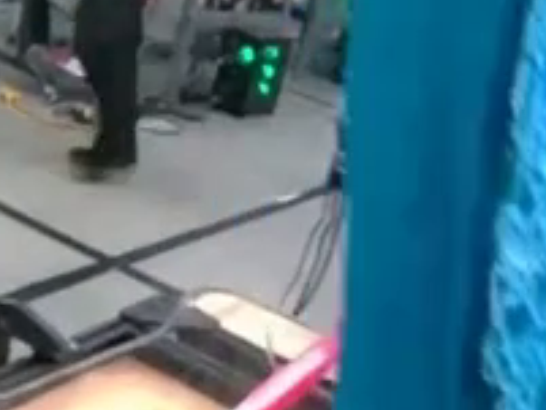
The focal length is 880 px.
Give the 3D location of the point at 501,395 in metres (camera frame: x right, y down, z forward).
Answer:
(0.023, 0.019, 0.087)

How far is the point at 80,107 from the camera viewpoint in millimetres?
4155

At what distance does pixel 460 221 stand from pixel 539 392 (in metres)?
0.019

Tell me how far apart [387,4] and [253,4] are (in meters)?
5.232

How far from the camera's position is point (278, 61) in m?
5.068

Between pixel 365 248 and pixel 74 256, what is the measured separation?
9.011ft

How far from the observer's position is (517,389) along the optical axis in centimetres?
8.7

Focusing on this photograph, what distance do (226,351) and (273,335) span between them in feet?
0.248

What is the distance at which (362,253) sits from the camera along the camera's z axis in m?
0.107

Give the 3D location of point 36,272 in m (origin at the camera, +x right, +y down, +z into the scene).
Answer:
(-0.705, 0.205, 2.603)

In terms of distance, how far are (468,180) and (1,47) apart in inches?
196.21

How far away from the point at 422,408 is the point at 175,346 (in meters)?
0.579

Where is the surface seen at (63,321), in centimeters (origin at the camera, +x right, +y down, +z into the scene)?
(-56.9, 31.9, 236.0)

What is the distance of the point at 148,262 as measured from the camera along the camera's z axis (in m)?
2.877

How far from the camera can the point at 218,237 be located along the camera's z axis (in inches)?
127.38

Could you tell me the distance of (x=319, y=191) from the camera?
13.277 feet

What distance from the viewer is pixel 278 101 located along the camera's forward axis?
5.424 meters

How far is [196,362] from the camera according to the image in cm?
64.5
